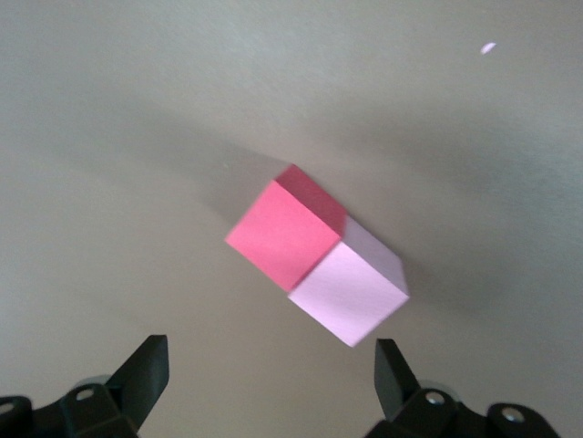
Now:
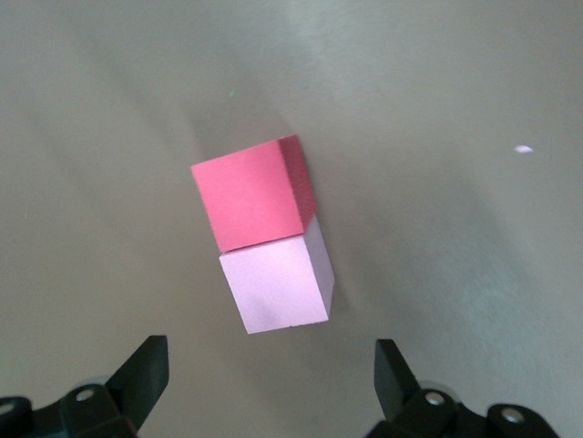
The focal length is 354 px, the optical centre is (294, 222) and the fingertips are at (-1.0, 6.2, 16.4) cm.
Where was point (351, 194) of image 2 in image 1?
[366, 181]
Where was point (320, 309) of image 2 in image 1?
[396, 292]
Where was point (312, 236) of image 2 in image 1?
[353, 235]
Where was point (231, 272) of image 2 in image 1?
[306, 303]
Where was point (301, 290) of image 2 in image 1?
[371, 285]
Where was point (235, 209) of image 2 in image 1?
[276, 251]
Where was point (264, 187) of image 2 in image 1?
[287, 221]
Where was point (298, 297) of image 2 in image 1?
[372, 292]
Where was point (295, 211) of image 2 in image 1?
[323, 224]
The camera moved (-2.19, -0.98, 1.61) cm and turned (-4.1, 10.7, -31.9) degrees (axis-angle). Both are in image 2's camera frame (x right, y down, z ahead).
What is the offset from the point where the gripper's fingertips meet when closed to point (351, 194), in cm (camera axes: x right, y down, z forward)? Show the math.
Same point in image 1: (366, 181)
Lens distortion: small
With the camera's turn undone = (366, 181) rotated by (4.1, -10.7, 31.9) degrees = (320, 184)
Shift in x = 320 − 351 = -31 px
Pixels from centre = 320 − 294 = 26 px
Depth = (focal length × move right − pixels from centre × move ahead) ÷ shift = (354 × (-2.19) − 26 × 1.61) ÷ (-31) = (-775.26 − 41.86) ÷ (-31) = -817.12 ÷ (-31) = 26.4 cm
Right of the camera = (x − centre x) × depth ÷ focal length = (351 − 294) × 26.4 ÷ 354 = 4.3 cm
Down from the camera = (y − centre y) × depth ÷ focal length = (194 − 222) × 26.4 ÷ 354 = -2.1 cm
Offset = (right, down, depth) − fingertips = (4.3, -2.1, 26.4) − (-1.0, 6.2, 16.4) = (5.3, -8.3, 10.0) cm
Between the fingers? no
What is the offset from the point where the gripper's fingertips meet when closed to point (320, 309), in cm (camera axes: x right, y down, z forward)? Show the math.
Same point in image 1: (396, 292)
Lens distortion: small
With the camera's turn undone = (396, 292) rotated by (4.1, -10.7, 31.9) degrees = (287, 290)
Shift in x = 287 − 320 = -33 px
Pixels from centre = 287 − 294 = -7 px
Depth = (focal length × move right − pixels from centre × move ahead) ÷ shift = (354 × (-2.19) − (-7) × 1.61) ÷ (-33) = (-775.26 − (-11.27)) ÷ (-33) = -763.99 ÷ (-33) = 23.2 cm
Right of the camera = (x − centre x) × depth ÷ focal length = (320 − 294) × 23.2 ÷ 354 = 1.7 cm
Down from the camera = (y − centre y) × depth ÷ focal length = (309 − 222) × 23.2 ÷ 354 = 5.7 cm
Offset = (right, down, depth) − fingertips = (1.7, 5.7, 23.2) − (-1.0, 6.2, 16.4) = (2.7, -0.5, 6.8) cm
Between the fingers? no
